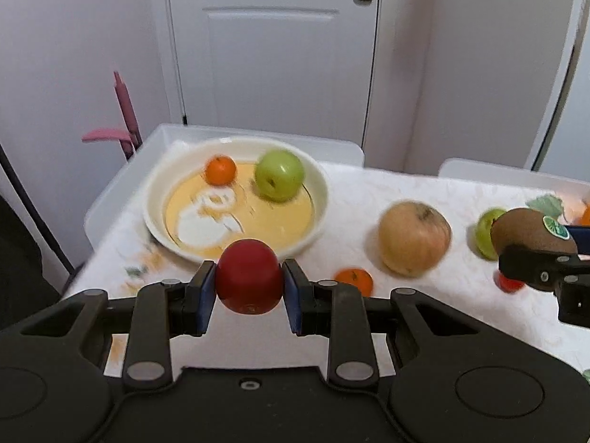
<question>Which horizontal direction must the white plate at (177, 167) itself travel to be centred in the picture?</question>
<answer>Right</answer>
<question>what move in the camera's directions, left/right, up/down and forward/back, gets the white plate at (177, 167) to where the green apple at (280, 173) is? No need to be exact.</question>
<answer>12 cm right; 1 cm down; 5 cm back</answer>
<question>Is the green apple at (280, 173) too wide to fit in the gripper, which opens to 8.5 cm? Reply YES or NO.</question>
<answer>NO</answer>
